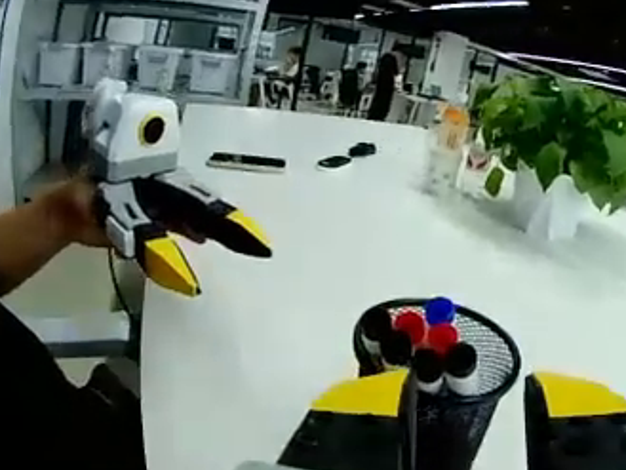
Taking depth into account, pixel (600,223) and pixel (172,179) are 0.925 meters apart.
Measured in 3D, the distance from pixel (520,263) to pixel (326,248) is 0.287 meters.
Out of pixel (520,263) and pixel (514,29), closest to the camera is pixel (520,263).
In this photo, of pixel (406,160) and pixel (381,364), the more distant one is pixel (406,160).
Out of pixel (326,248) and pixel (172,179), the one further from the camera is pixel (326,248).
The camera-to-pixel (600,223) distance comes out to 0.788 meters.
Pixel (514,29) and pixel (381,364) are 5.698 meters apart.
